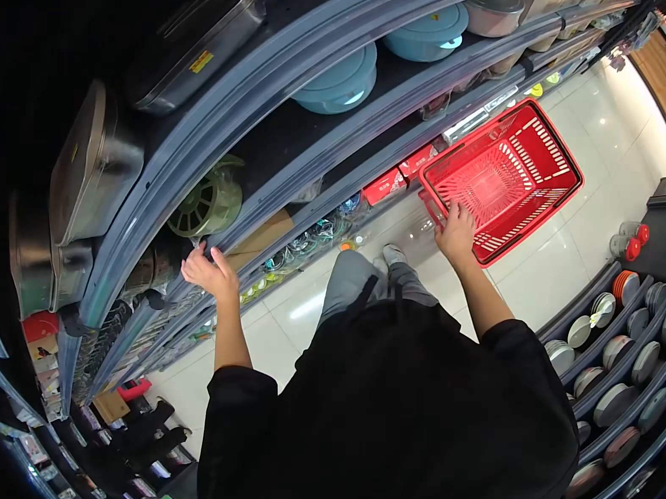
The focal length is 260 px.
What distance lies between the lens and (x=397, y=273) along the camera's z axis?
46.57 inches

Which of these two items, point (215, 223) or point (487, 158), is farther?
point (487, 158)

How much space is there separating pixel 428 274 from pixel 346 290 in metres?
0.653

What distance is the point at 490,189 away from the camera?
800mm

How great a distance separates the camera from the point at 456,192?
831 mm

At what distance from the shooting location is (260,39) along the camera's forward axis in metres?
0.170

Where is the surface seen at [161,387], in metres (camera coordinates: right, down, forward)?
(-1.590, 1.276, 1.770)

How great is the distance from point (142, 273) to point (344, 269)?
1.749ft

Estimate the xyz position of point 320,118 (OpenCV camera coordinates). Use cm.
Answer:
(-2.4, -21.1, 38.7)

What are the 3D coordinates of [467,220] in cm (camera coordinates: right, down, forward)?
(30.8, -6.5, 54.2)

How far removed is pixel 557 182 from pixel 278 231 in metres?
0.922

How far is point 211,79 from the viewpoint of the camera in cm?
18.1

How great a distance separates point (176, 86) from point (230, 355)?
1.382 ft

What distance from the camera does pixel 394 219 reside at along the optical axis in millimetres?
1301

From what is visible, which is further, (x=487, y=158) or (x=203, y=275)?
(x=487, y=158)

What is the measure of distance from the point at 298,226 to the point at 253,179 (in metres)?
0.287

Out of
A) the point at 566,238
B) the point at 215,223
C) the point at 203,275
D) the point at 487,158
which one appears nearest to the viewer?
the point at 215,223

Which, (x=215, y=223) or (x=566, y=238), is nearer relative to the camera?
(x=215, y=223)

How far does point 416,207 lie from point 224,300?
1.074 meters

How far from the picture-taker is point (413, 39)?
283mm

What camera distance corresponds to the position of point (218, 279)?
473 millimetres

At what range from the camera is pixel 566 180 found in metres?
0.555

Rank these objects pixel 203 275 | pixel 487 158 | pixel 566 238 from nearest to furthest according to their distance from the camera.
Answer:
pixel 203 275, pixel 487 158, pixel 566 238
